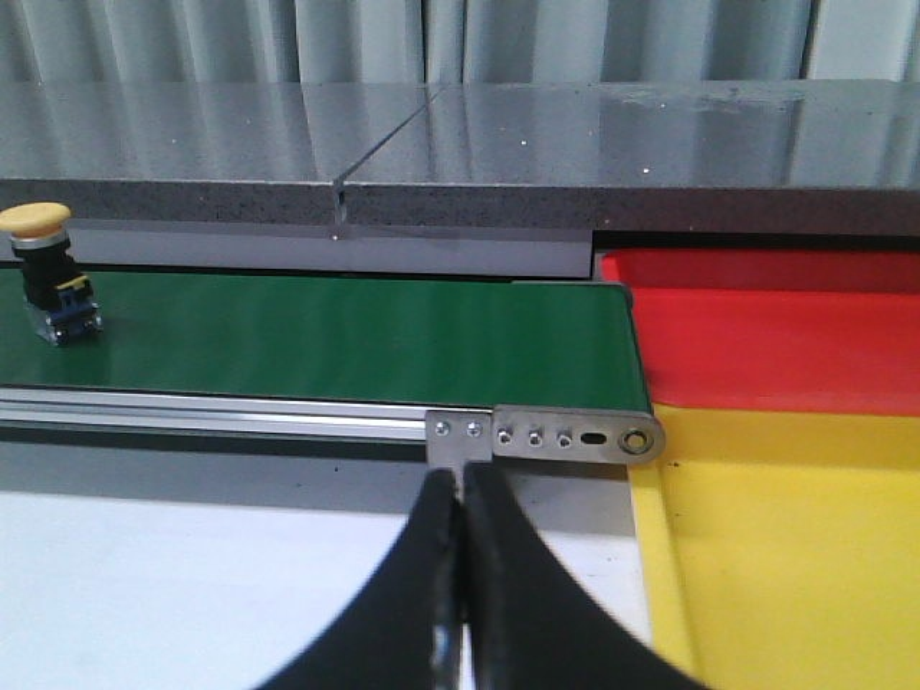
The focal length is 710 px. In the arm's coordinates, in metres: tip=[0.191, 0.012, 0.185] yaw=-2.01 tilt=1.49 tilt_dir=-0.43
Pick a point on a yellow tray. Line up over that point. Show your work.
Yellow tray: pixel (791, 562)
Going straight down, the gripper lands: below the image
Error right in the image ~ 0.142 m
Error up in the image ~ 0.166 m
Image right, in the arm's axes = (cos(yaw), sin(yaw)) = (cos(-2.01), sin(-2.01)) = (-0.425, -0.905)
Image up, in the arm's axes = (-sin(yaw), cos(yaw)) = (0.905, -0.425)
Move = error right * image right + error up * image up = 0.142 * (-0.425, -0.905) + 0.166 * (0.905, -0.425) = (0.090, -0.199) m
Target = tip + move = (0.191, 0.012) + (0.090, -0.199) = (0.281, -0.187) m
Length of the move = sqrt(0.090**2 + (-0.199)**2) = 0.218 m
Lined up to begin with (within 0.02 m)? 0.218 >= 0.02, so no
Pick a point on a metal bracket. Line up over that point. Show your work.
Metal bracket: pixel (546, 433)
Going straight down, the gripper lands: below the image
Error right in the image ~ 0.032 m
Error up in the image ~ 0.195 m
Image right, in the arm's axes = (cos(yaw), sin(yaw)) = (cos(-2.01), sin(-2.01)) = (-0.425, -0.905)
Image up, in the arm's axes = (-sin(yaw), cos(yaw)) = (0.905, -0.425)
Move = error right * image right + error up * image up = 0.032 * (-0.425, -0.905) + 0.195 * (0.905, -0.425) = (0.163, -0.112) m
Target = tip + move = (0.191, 0.012) + (0.163, -0.112) = (0.354, -0.100) m
Length of the move = sqrt(0.163**2 + (-0.112)**2) = 0.198 m
Lined up to begin with (within 0.02 m)? 0.198 >= 0.02, so no
